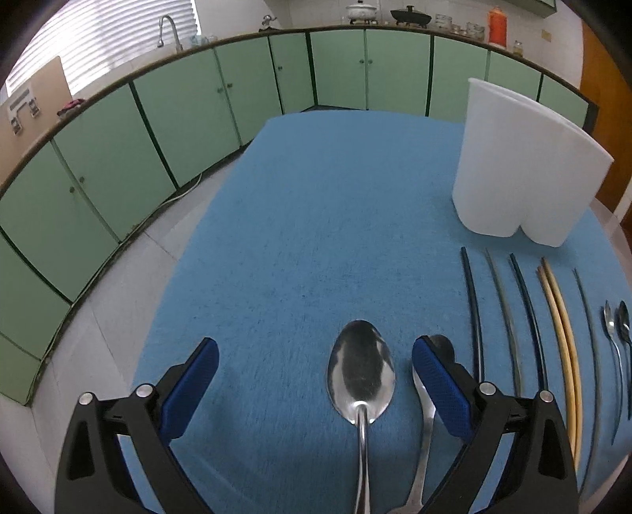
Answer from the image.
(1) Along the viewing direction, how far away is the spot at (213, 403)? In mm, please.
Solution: That's 123 mm.
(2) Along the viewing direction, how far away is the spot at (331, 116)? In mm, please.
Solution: That's 348 mm.
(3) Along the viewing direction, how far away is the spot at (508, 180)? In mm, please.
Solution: That's 125 mm.
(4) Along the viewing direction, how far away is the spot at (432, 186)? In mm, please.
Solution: That's 218 mm.
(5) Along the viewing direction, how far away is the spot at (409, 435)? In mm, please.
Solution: That's 103 mm.
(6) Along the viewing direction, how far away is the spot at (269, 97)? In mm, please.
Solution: That's 1292 mm.
